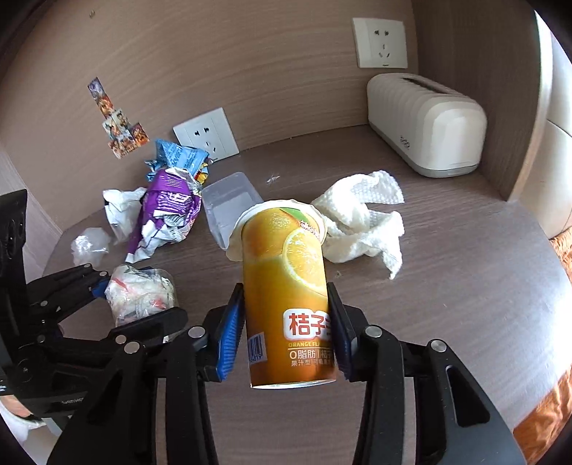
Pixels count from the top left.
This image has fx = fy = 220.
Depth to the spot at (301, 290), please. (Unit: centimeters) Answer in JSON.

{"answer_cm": 9}

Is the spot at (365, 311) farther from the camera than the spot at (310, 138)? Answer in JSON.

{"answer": false}

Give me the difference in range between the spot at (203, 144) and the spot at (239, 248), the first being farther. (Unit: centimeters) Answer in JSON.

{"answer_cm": 19}

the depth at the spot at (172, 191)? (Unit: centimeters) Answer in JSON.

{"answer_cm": 19}

